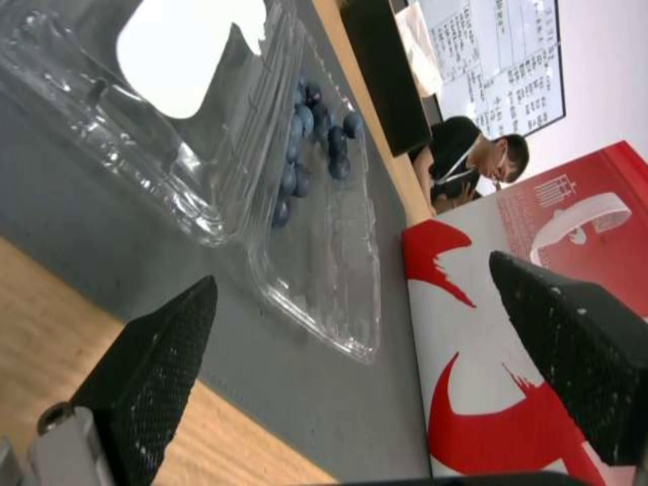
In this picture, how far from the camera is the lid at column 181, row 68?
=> About 13.7 cm from the camera.
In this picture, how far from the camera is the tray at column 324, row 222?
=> About 27.7 cm from the camera.
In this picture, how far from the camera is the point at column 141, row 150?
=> About 13.9 cm from the camera.
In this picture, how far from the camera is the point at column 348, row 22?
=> About 54.3 cm from the camera.
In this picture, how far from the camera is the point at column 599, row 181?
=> About 37.2 cm from the camera.
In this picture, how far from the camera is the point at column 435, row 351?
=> About 40.3 cm from the camera.
